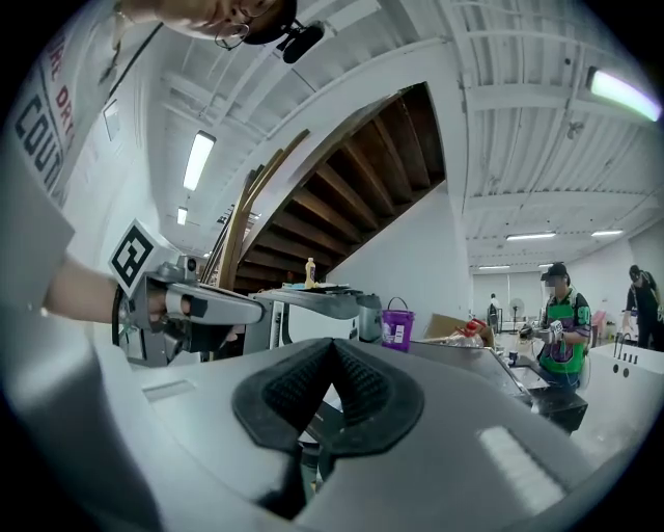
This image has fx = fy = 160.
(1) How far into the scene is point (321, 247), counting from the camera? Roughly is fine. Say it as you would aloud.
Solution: One hundred ninety-six centimetres.
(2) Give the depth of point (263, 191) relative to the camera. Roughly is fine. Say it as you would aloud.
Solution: One hundred sixty-nine centimetres.
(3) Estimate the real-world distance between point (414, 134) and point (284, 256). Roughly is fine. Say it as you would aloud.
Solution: One hundred eighty-three centimetres.
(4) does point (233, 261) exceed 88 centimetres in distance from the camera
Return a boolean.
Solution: True
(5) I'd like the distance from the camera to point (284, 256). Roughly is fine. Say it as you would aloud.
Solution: One hundred eighty-five centimetres.
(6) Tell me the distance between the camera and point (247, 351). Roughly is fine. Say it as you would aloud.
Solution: Eighty-six centimetres.
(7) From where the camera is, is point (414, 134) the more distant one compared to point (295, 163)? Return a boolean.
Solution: False
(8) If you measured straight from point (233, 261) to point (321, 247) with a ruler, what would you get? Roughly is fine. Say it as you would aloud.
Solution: One hundred two centimetres.
